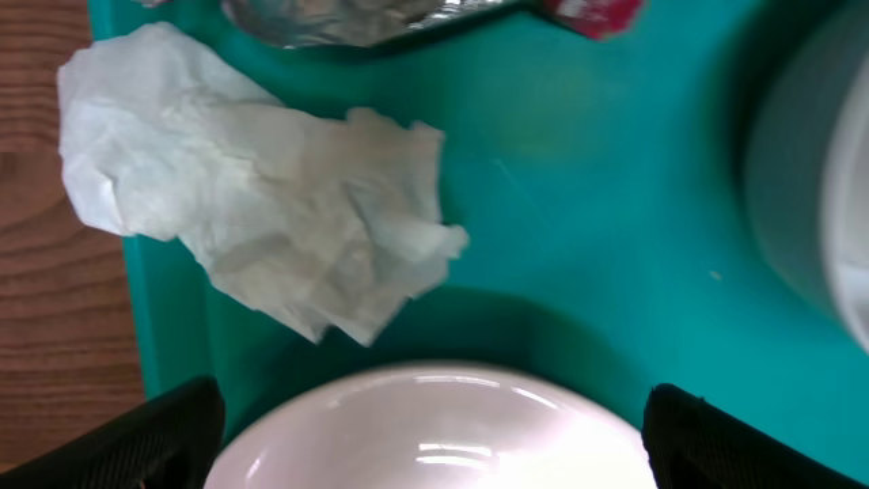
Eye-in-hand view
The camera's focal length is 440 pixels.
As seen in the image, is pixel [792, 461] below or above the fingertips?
Below.
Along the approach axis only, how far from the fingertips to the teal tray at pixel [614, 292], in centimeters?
Around 5.5cm.
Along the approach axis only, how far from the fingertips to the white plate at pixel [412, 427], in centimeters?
Around 3.5cm.
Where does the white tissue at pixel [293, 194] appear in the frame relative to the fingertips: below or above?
Above.
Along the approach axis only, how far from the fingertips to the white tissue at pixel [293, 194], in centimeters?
Around 3.6cm.
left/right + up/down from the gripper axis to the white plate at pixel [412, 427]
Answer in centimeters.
Left: 0.7cm; down: 4.8cm.
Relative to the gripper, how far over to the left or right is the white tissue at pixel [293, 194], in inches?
Left: 1.4in.
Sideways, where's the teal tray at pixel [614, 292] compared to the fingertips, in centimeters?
Right: 6.1cm.
